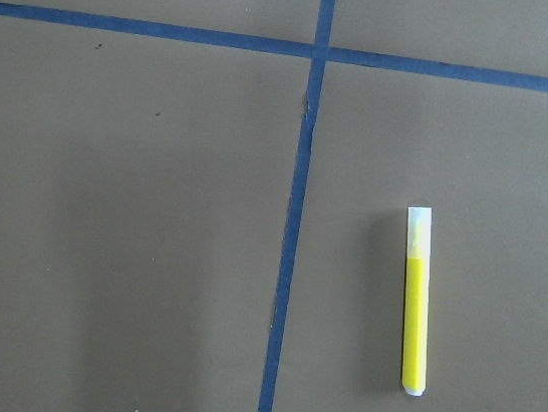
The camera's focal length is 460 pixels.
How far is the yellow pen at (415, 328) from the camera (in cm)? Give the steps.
Real size ≈ 13.5 cm
Opposite edges: (413, 395), (419, 207)
Size in the image = √((419 − 413)² + (395 − 207)²) = 188 px
Distance from the camera = focal length × real size / size in the image = 460 × 13.5 / 188 = 33.0 cm
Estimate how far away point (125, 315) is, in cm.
34.3
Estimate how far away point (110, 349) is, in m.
0.344
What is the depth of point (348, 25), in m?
0.334
